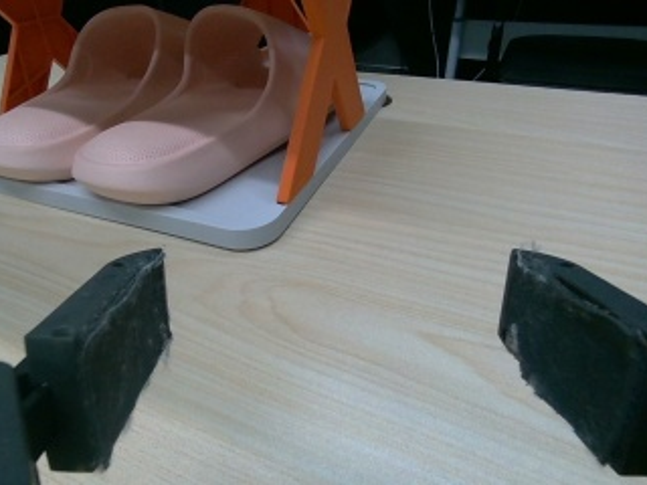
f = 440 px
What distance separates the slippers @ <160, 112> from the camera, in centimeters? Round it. 27
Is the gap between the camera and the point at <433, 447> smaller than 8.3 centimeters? No.
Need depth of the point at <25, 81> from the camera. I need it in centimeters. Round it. 31
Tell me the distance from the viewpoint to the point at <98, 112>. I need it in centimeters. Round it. 28
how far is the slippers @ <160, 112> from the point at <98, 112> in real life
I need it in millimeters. 50
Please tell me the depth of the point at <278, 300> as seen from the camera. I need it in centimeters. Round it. 20
